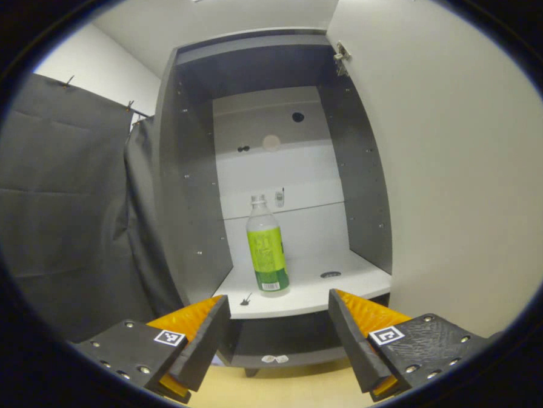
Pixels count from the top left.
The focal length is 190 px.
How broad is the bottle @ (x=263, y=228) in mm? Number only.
58

